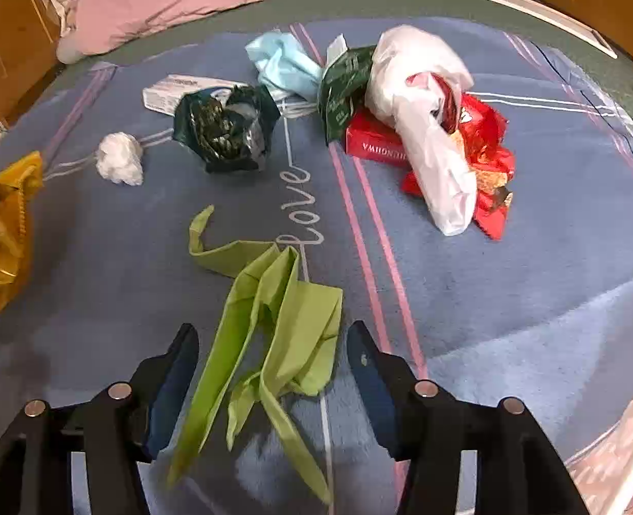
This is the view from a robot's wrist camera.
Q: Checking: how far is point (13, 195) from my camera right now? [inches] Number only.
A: 5.2
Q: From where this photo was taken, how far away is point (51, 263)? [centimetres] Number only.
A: 17.6
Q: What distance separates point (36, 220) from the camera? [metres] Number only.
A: 0.205
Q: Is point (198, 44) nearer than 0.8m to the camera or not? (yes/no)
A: yes
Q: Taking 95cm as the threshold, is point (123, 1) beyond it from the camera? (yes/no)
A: no
